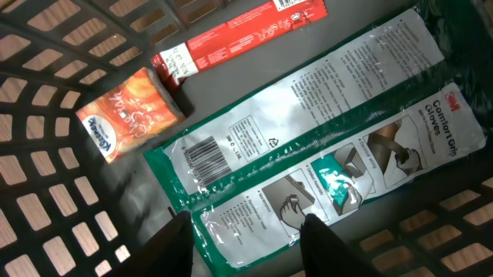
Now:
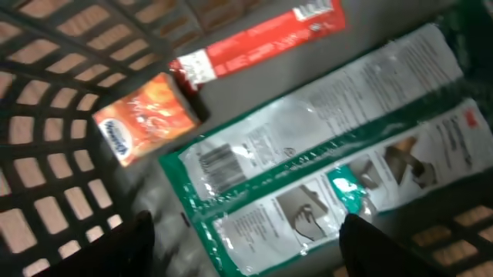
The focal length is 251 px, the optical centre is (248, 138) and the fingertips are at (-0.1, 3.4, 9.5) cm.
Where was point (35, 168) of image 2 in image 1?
[18, 165]
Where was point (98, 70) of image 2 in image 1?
[79, 66]
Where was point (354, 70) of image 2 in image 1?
[336, 58]
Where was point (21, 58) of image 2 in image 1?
out of view
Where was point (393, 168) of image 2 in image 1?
[377, 156]
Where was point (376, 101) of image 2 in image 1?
[358, 88]
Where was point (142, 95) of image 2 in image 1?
[124, 91]
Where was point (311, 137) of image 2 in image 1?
[294, 127]
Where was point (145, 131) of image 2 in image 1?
[129, 127]
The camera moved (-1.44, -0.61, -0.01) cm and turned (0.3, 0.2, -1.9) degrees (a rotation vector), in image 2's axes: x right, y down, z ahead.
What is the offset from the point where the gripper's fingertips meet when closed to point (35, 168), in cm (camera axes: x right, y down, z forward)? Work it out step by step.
Same point in image 1: (18, 165)
Lens distortion: small
Corrected for the turn = (18, 165) rotated by (-0.3, -0.2, 1.9) degrees = (15, 159)
Disparity in x = 15 - 35 = -20 px
Pixels from centre = 15 - 248 = -233 px
Depth = (focal length * move right - pixels from centre * move ahead) / disparity = (251 * (-1.44) - (-233) * (-0.01)) / (-20) = (-361.44 - 2.33) / (-20) = -363.77 / (-20) = 18.2 cm
Right of the camera ≈ -15.7 cm
Down from the camera ≈ 2.1 cm
Offset = (right, down, depth) - fingertips = (-15.7, 2.1, 18.2) - (-0.1, 3.4, 9.5) = (-15.6, -1.3, 8.7) cm
Would the fingertips close on that exact spot? no
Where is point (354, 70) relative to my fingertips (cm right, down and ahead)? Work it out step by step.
Same point in image 1: (336, 58)
Lens distortion: small
Corrected for the turn = (336, 58) rotated by (-0.3, -0.2, 1.9) degrees = (337, 62)
Disparity in x = 337 - 354 = -17 px
Pixels from centre = 337 - 248 = 89 px
Depth = (focal length * move right - pixels from centre * move ahead) / disparity = (251 * (-1.44) - 89 * (-0.01)) / (-17) = (-361.44 - (-0.89)) / (-17) = -360.55 / (-17) = 21.2 cm
Right of the camera ≈ 9.1 cm
Down from the camera ≈ -5.8 cm
Offset = (right, down, depth) - fingertips = (9.1, -5.8, 21.2) - (-0.1, 3.4, 9.5) = (9.2, -9.2, 11.7) cm
Would the fingertips close on that exact spot? no
